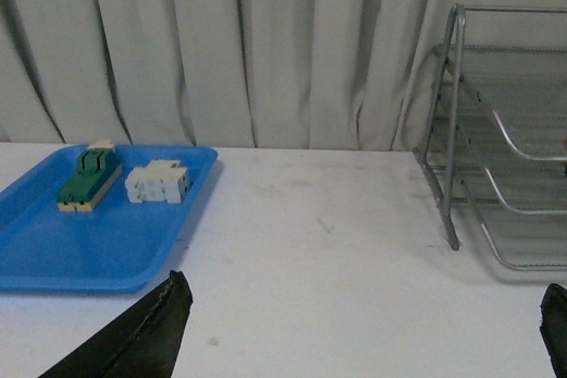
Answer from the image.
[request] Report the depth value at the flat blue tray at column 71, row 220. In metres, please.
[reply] 0.573 metres.
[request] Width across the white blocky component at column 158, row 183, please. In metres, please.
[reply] 0.083 metres.
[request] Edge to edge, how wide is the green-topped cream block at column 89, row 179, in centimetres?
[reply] 5.7 centimetres.
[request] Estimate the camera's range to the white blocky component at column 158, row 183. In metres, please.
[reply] 0.585 metres.
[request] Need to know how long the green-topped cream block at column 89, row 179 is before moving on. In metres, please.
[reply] 0.113 metres.
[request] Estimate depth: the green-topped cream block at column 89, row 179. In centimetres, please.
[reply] 59.8 centimetres.
